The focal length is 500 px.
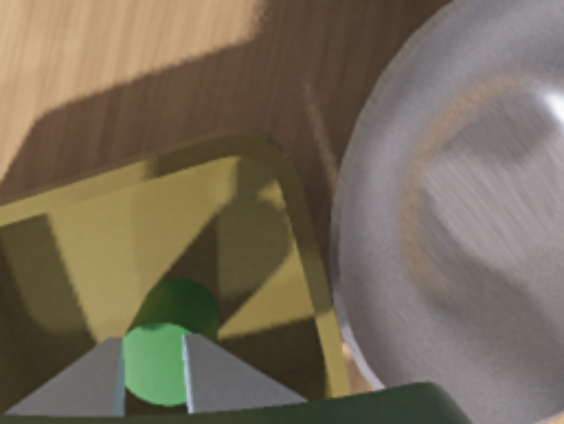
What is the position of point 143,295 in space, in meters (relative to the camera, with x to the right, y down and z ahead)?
(-0.058, 0.036, 0.206)

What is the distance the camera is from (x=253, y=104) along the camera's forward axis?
193mm

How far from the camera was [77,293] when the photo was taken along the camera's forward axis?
0.669 ft

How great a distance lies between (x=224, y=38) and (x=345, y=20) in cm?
4.9

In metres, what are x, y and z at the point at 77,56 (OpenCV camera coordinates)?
(-0.082, -0.064, 0.183)

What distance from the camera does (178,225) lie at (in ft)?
0.654

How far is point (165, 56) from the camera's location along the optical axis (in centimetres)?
18.6

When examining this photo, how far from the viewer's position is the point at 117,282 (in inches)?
8.02

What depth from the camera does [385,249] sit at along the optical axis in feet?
0.638

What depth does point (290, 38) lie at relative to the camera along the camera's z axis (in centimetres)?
18.8

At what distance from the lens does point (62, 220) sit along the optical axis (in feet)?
0.643
